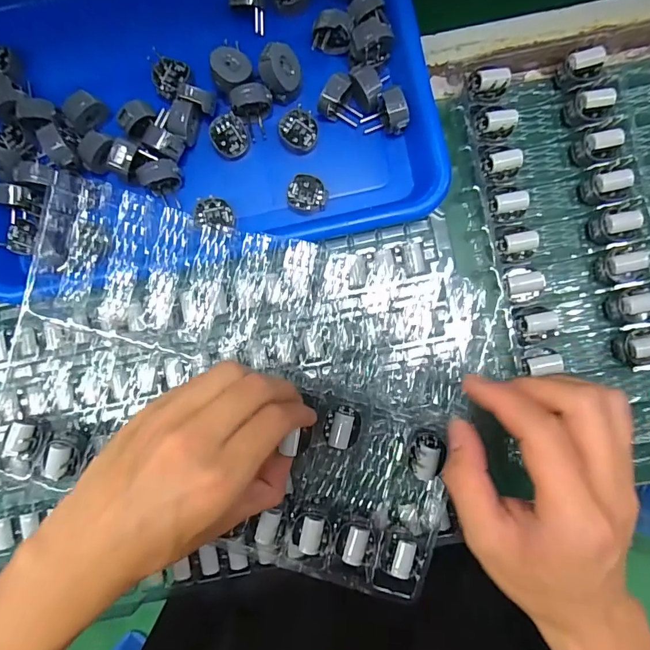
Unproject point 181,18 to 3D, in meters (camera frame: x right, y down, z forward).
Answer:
(-0.125, -0.268, 0.387)

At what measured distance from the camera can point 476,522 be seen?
0.693 feet

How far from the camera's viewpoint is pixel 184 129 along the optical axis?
0.991 ft

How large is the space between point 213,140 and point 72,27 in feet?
0.579

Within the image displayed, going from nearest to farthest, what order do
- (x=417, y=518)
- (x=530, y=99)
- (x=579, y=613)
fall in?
(x=579, y=613) < (x=417, y=518) < (x=530, y=99)

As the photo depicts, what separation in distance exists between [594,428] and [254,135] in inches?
10.97

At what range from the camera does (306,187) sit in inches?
12.25

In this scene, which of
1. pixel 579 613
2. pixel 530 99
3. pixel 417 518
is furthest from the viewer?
pixel 530 99

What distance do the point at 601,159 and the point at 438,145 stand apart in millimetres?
112

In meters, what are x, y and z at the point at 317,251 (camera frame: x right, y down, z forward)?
(-0.005, -0.049, 0.298)

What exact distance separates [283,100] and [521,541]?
308 millimetres

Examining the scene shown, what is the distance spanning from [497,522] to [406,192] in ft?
0.722

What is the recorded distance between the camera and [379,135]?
0.320 metres

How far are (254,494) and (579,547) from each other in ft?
0.512

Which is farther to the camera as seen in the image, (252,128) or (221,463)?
(252,128)

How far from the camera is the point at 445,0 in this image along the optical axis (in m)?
0.508

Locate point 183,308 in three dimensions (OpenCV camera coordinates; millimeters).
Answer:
(-96, -11, 299)

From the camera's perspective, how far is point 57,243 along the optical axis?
0.301 metres

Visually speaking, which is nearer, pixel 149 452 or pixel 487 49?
pixel 149 452

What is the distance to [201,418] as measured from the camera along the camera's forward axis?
0.211 metres

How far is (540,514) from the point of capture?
19.0cm

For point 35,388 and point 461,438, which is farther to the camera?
point 35,388

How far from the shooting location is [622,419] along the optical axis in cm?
20.4
